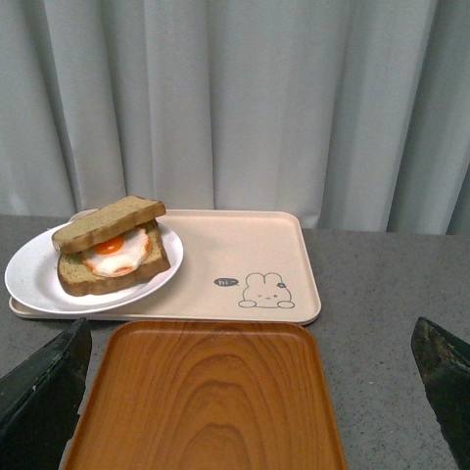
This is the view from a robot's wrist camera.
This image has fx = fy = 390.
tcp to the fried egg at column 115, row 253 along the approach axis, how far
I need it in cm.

The approach depth from the fingertips to the fried egg at column 115, row 253 is about 34.9 centimeters.

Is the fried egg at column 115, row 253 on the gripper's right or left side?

In the photo, the fried egg at column 115, row 253 is found to the left of the gripper.

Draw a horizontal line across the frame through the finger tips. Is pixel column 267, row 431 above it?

Nope.

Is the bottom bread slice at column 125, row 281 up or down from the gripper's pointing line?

To aim directly at the bottom bread slice at column 125, row 281, the end effector must shift, in its own frame, down.

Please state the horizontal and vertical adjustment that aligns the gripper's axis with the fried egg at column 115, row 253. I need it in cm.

To line the gripper up with the fried egg at column 115, row 253 in its own frame, it should move 13.4 centimeters left and 19.6 centimeters down.

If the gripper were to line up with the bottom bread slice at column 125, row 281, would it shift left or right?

With the gripper as reference, the bottom bread slice at column 125, row 281 sits to the left.

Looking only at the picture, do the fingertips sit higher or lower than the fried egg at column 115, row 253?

In the picture, the fingertips appear lower than the fried egg at column 115, row 253.

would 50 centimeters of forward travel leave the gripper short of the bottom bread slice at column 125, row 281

nope

